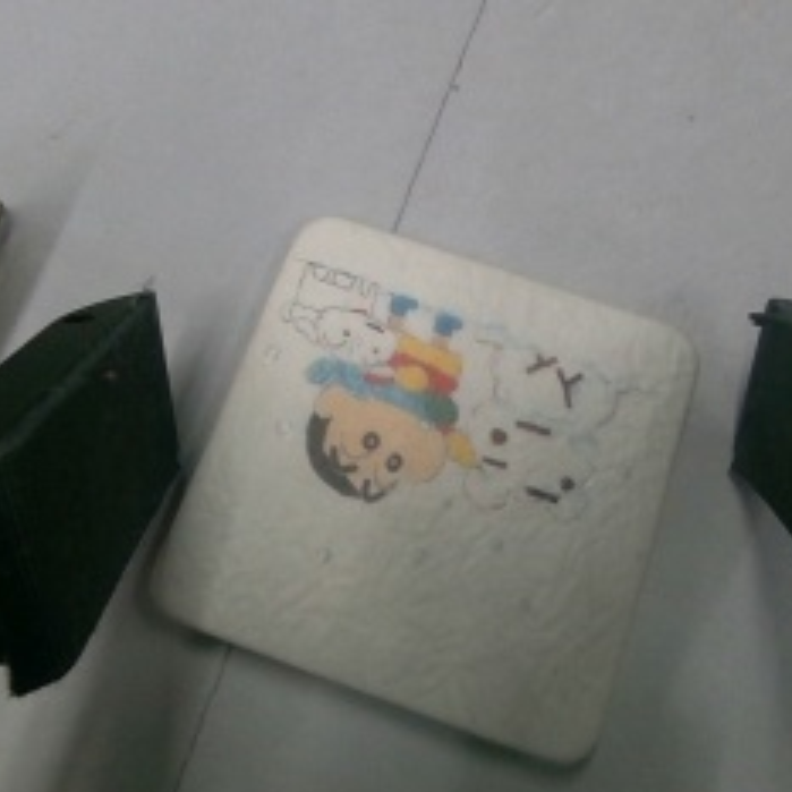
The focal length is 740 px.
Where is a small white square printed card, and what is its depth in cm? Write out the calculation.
Location: (409, 538)
Edges: (226, 405), (644, 557)
Size in pixels = sqrt((644 - 226)^2 + (557 - 405)^2) = 445 px
Real size: about 5.7 cm
Depth = focal length * real size / size in pixels = 740 * 5.7 / 445 = 9.5 cm
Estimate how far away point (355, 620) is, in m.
0.089
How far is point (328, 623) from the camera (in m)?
0.089
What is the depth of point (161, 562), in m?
0.092
